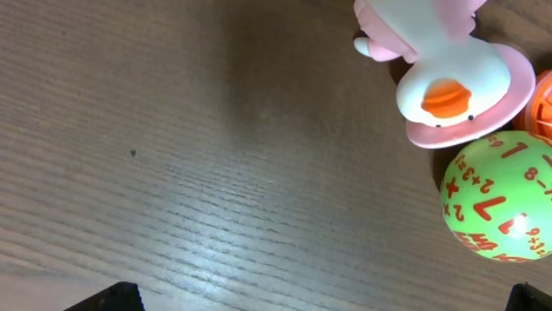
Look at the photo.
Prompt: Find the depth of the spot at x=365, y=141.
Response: Depth: 0.213 m.

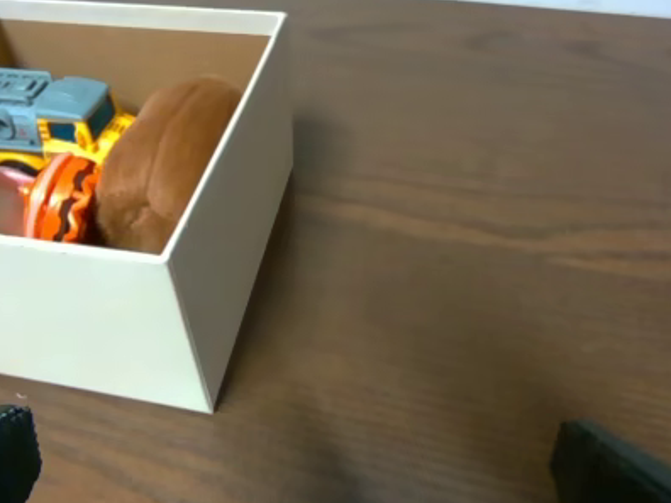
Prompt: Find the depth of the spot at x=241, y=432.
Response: Depth: 0.238 m.

